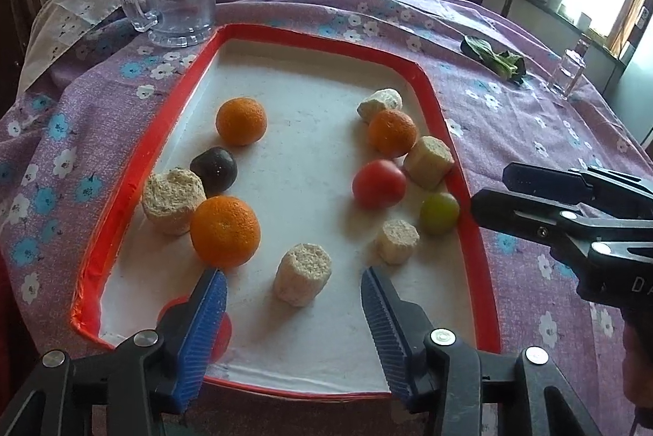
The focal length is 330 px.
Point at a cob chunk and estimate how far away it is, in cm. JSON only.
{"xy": [302, 275], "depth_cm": 14.5}
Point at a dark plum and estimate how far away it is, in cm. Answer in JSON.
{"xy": [214, 170], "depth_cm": 18.7}
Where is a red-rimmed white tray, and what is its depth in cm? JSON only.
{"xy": [478, 253], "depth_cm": 17.2}
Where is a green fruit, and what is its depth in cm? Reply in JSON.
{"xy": [439, 213], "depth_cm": 19.5}
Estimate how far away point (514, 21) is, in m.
1.241
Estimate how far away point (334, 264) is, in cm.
18.3
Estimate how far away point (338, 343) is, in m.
0.154
